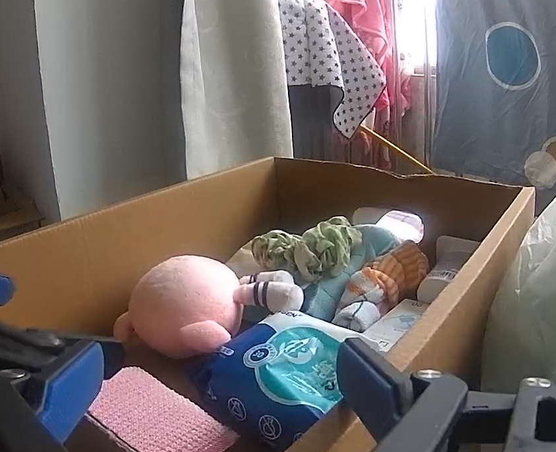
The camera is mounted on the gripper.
- Find the distance between pixel [306, 31] and the camera. Measure in inches.
= 50.7
- Camera-to-pixel [344, 184] range, in inches?
= 20.8
- When you look at this photo, can you tell me which of the two, pixel [417, 163] or pixel [202, 405], is positioned farther away from the camera that took it?
= pixel [417, 163]
- How far does pixel [271, 176] sit from pixel [417, 163], in inches?
= 57.8
- From the camera, how far is pixel [192, 8], in inches?
= 34.6
- Pixel [271, 176] is how far from the camera, in inches?
= 22.6
